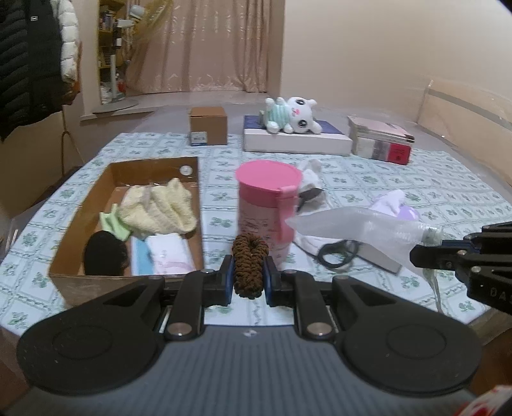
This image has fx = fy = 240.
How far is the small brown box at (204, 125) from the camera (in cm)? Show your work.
Real span ~ 12.3 cm
Edge pixels: (189, 126), (227, 125)
Span in the image = sqrt((227 - 189)**2 + (126 - 125)**2) = 38 px
Depth = focal length * real span / span in the image = 240 * 12.3 / 38 = 77.7 cm
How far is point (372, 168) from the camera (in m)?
0.670
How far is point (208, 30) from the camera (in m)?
1.769
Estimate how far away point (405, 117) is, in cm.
155.5
